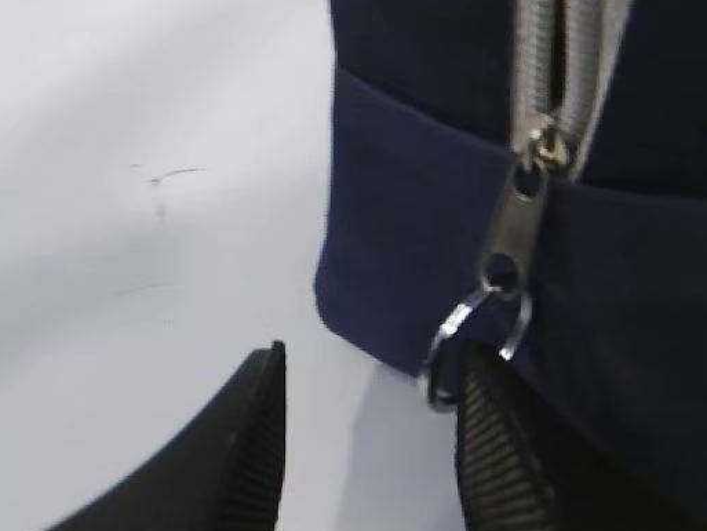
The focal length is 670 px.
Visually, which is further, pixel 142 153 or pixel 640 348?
pixel 142 153

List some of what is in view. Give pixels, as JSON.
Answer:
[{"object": "ring", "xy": [469, 344]}]

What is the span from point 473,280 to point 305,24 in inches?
10.22

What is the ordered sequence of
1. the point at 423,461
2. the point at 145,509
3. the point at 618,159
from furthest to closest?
the point at 423,461 → the point at 618,159 → the point at 145,509

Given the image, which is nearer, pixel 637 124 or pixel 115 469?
pixel 637 124

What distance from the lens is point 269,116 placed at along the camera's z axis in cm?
29.5

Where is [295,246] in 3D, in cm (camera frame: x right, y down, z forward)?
(-2.0, -0.7, 23.4)

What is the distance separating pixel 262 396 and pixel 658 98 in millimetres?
67

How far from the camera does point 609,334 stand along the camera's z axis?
121mm

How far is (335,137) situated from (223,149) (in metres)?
0.151

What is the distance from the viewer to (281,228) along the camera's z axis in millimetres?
241

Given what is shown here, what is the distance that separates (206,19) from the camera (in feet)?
1.215

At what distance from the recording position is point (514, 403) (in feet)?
0.312

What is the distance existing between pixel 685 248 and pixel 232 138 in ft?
0.709

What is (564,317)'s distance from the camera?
0.415 feet

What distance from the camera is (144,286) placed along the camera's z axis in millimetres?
227

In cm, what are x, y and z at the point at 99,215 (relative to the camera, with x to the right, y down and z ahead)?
(-9.5, -1.9, 25.7)

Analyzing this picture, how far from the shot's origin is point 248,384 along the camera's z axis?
0.102m
